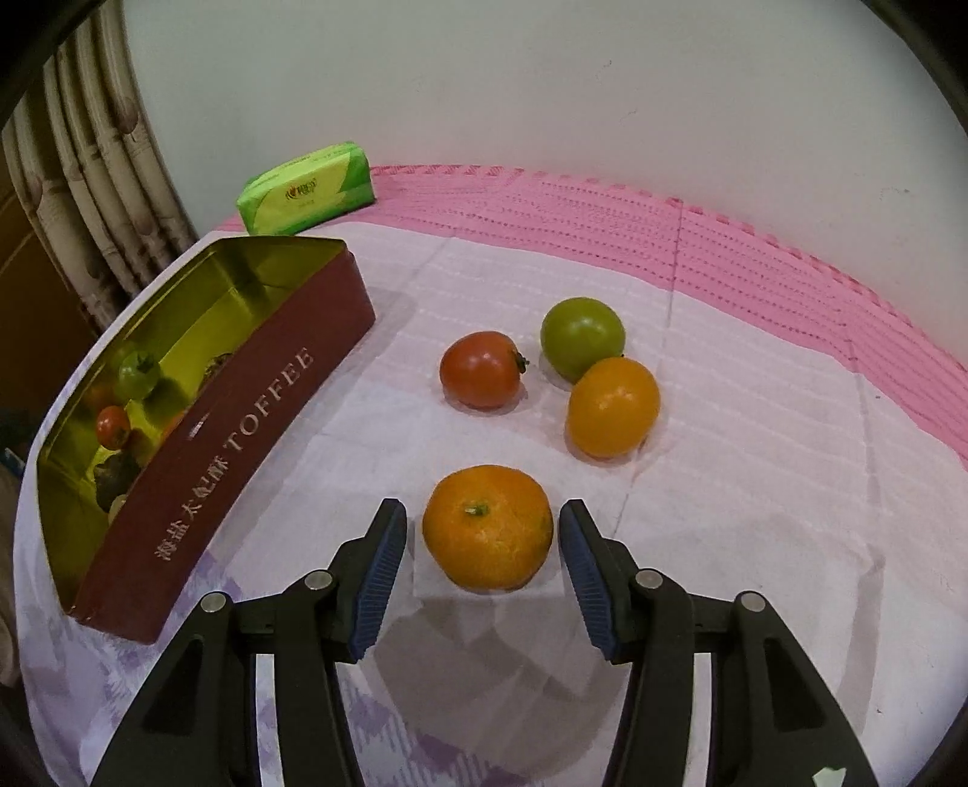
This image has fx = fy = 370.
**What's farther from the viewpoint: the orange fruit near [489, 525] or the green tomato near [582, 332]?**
green tomato

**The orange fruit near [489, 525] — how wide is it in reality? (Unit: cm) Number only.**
3.8

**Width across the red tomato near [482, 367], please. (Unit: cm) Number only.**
3.2

